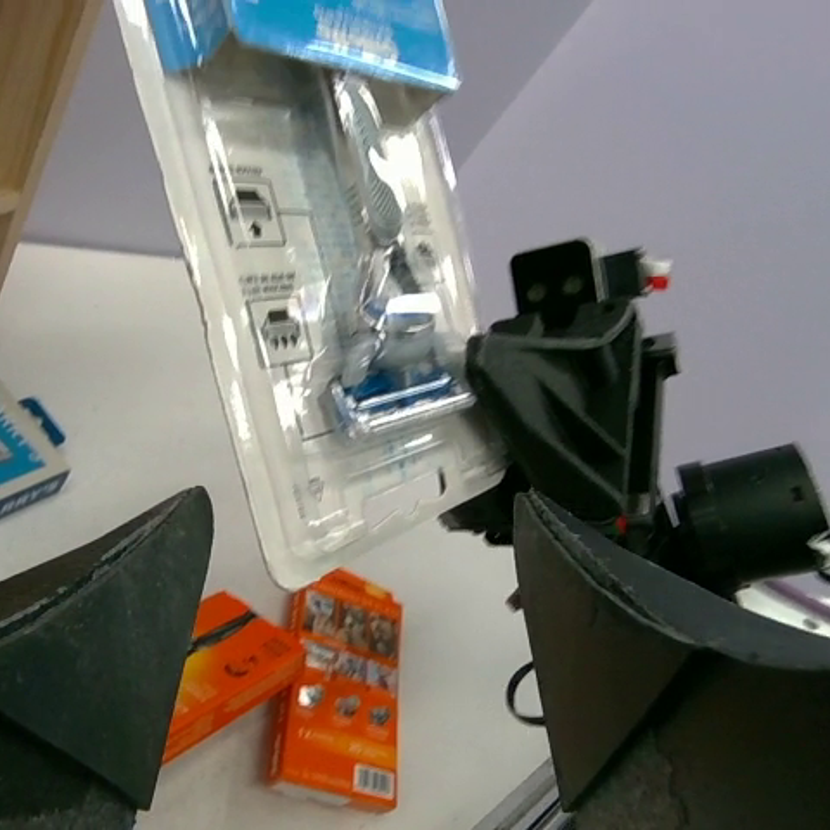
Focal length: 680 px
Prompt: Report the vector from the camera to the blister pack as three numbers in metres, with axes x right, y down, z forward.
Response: -0.022, -0.069, 0.169

